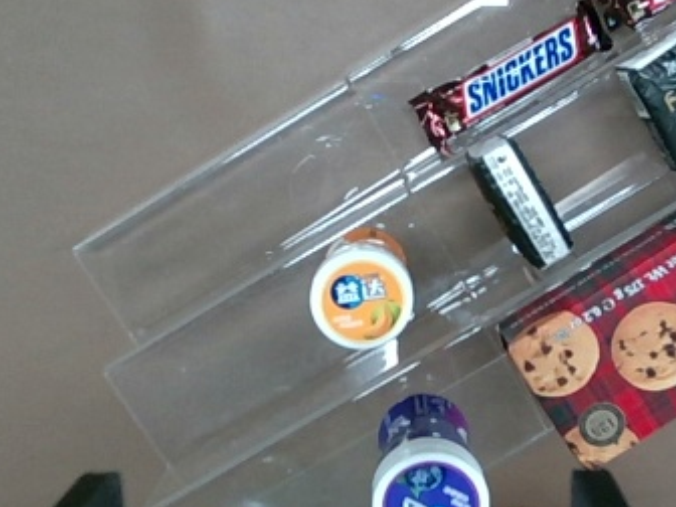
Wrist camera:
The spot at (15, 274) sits 60.5 centimeters from the camera.
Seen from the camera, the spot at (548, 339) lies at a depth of 41.1 centimeters.
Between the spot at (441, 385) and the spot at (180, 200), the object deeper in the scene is the spot at (180, 200).
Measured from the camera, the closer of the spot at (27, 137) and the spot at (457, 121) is the spot at (457, 121).
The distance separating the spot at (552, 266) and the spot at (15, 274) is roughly 38.5 centimeters.
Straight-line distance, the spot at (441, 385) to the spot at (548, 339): 9.1 centimeters.
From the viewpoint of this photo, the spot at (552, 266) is 47.1 centimeters away.
